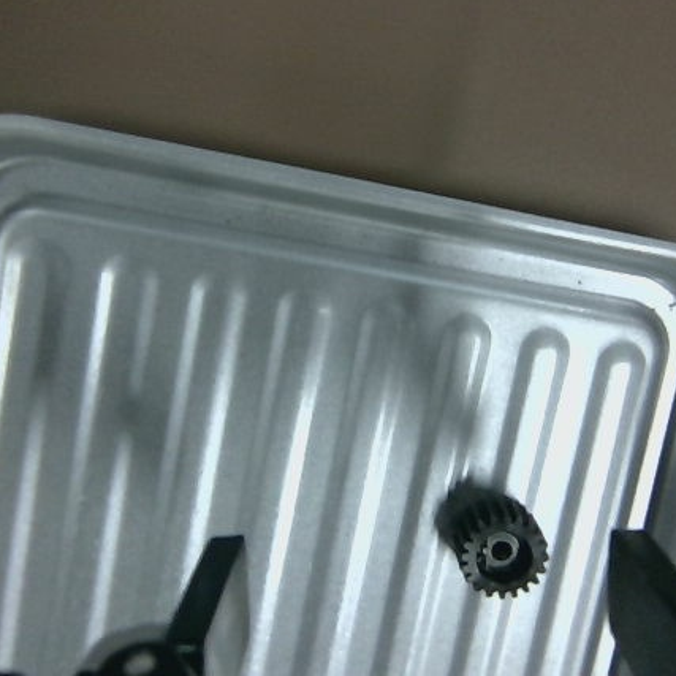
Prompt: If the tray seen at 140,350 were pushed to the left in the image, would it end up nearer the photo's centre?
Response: no

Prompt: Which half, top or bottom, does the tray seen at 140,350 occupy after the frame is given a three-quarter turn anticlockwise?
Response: top

